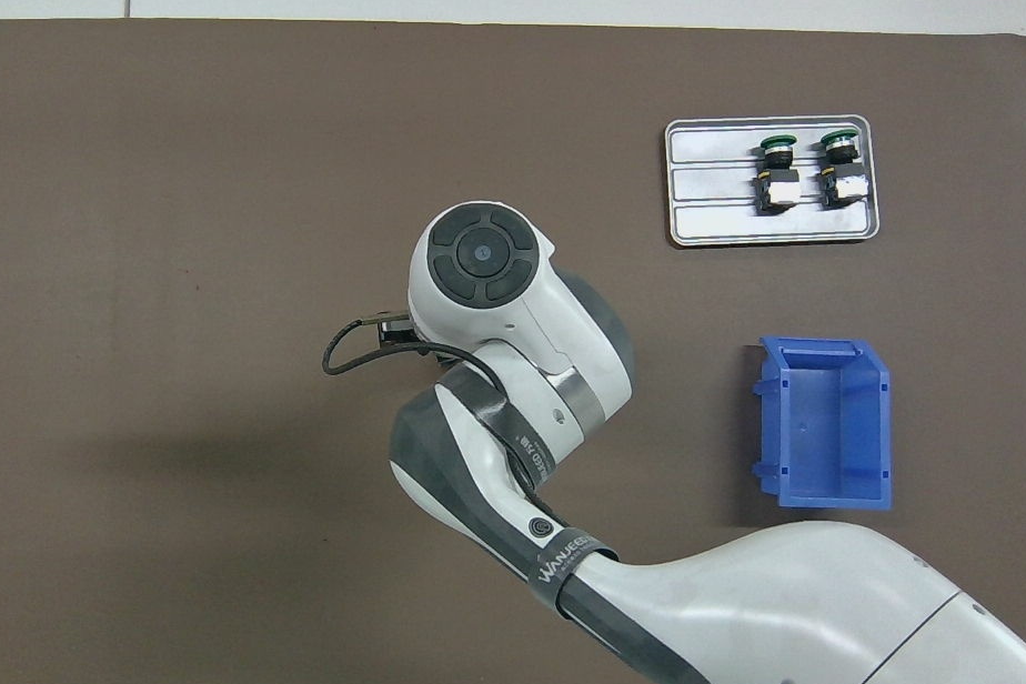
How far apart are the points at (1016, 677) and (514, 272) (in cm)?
31.0
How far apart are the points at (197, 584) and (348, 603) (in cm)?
16.6
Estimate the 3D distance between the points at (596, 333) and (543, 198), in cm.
41.8
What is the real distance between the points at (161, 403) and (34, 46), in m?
0.446
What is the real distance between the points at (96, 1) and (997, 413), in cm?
113.1
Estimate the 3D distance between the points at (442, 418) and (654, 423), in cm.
43.0
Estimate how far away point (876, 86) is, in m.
0.882
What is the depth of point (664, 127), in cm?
87.7
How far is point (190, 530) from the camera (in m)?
0.838
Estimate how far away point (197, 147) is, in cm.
87.6
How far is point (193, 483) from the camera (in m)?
0.842
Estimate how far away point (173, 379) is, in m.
0.849
